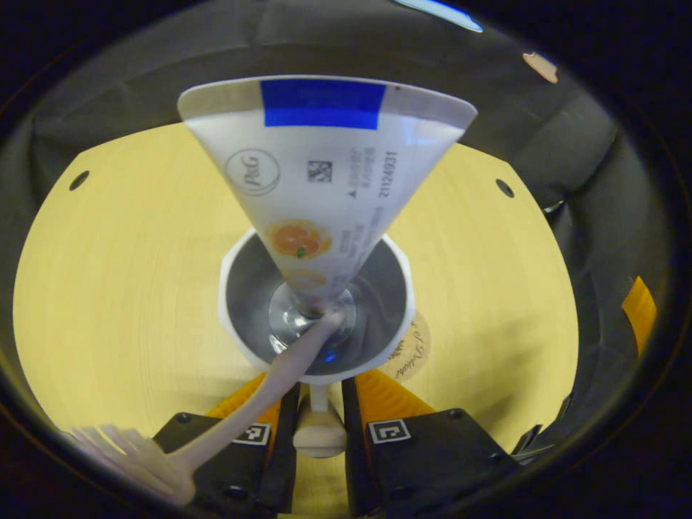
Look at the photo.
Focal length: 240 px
Operator: Work out whether pixel (147, 234) or pixel (372, 428) is the more distant one. Answer in JSON.
Robot: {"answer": "pixel (147, 234)"}
Operator: closest to cam between pixel (501, 308) and pixel (145, 216)? Answer in JSON.
Robot: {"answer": "pixel (145, 216)"}
Operator: Compute the depth of pixel (181, 190) in camera coordinates. Use millimetres. Answer in JSON.
Robot: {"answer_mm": 244}
Operator: distance from camera to pixel (461, 310)? Use millimetres. Answer in JSON.
Robot: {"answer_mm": 255}
Operator: From where this photo was taken, how far away is pixel (513, 269)? Use millimetres. Answer in JSON.
Robot: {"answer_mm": 315}
Operator: How far from pixel (513, 269) is pixel (501, 308)? Use millimetres. Answer in JSON.
Robot: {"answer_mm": 94}
